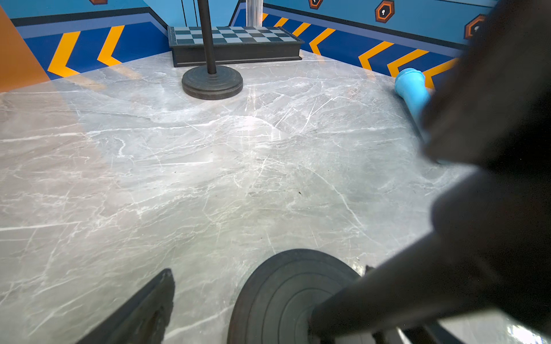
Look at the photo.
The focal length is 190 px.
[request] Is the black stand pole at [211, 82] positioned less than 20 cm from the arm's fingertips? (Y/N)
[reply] N
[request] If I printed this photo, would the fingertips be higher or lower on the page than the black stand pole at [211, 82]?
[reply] lower
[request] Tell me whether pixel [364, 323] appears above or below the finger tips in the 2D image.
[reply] below
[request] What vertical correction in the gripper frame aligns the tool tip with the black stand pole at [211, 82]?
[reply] up: 6.1 cm
